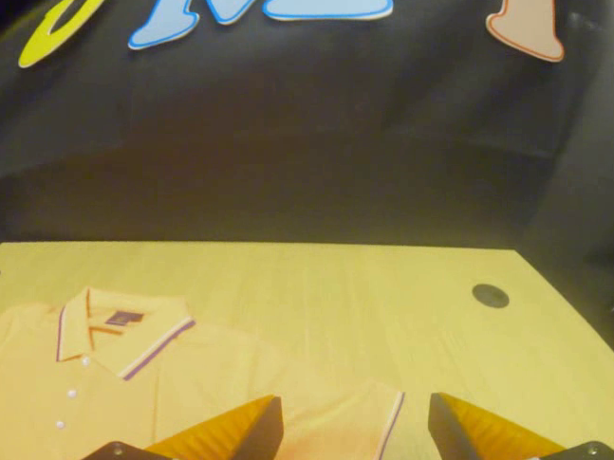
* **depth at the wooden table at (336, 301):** 32.6 cm
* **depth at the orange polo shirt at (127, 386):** 19.7 cm
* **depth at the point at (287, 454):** 15.4 cm
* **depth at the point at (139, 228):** 44.3 cm
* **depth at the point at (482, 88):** 31.4 cm
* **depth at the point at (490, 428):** 7.8 cm
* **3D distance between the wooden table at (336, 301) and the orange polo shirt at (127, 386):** 24.2 cm
